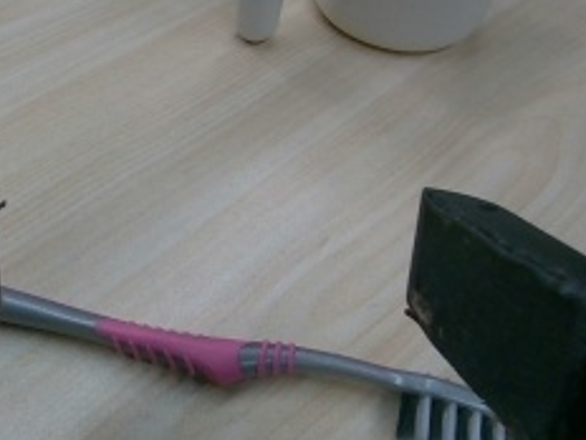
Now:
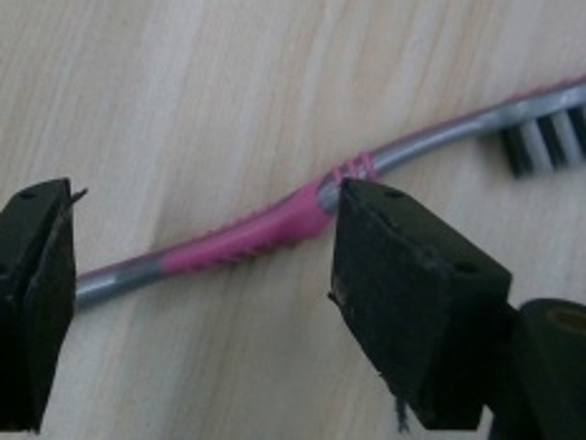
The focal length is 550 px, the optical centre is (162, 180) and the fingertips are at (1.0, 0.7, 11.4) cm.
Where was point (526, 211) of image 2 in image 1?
out of view
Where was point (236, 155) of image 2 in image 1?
[203, 295]
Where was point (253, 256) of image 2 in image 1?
[168, 367]
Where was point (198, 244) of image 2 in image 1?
[134, 327]
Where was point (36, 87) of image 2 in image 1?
[97, 171]
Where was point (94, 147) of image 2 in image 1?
[107, 230]
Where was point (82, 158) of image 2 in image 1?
[93, 230]
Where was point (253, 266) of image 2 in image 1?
[162, 378]
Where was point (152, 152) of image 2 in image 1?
[146, 257]
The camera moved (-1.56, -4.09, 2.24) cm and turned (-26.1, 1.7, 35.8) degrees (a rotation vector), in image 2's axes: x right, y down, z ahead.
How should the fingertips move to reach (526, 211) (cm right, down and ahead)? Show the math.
In image 1: out of view, so can't triangulate
Depth ~ 11.9 cm
Right of the camera = (x - centre x) * depth / focal length = (526 - 162) * 11.9 / 550 = 7.9 cm
Down from the camera = (y - centre y) * depth / focal length = (211 - 180) * 11.9 / 550 = 0.7 cm
From the fingertips = (right, down, depth) - fingertips = (7.9, 0.7, 11.9) - (1.0, 0.7, 11.4) = (6.9, 0.0, 0.5) cm
Is that point where the fingertips would close? no
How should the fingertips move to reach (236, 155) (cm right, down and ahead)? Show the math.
In image 1: (203, 295)
Lens distortion: small
With the camera's turn undone = (203, 295) rotated by (26.1, -1.7, -35.8) degrees = (171, 14)
Shift in y = 14 - 155 = -141 px
Pixels from centre = 14 - 180 = -166 px
Depth = (focal length * move down - pixels from centre * move ahead) / shift = (550 * (-4.09) - (-166) * 2.24) / (-141) = (-2249.5 - (-371.84)) / (-141) = -1877.66 / (-141) = 13.3 cm
Right of the camera = (x - centre x) * depth / focal length = (236 - 162) * 13.3 / 550 = 1.8 cm
Down from the camera = (y - centre y) * depth / focal length = (155 - 180) * 13.3 / 550 = -0.6 cm
From the fingertips = (right, down, depth) - fingertips = (1.8, -0.6, 13.3) - (1.0, 0.7, 11.4) = (0.8, -1.3, 1.9) cm
Is that point where the fingertips would close? no
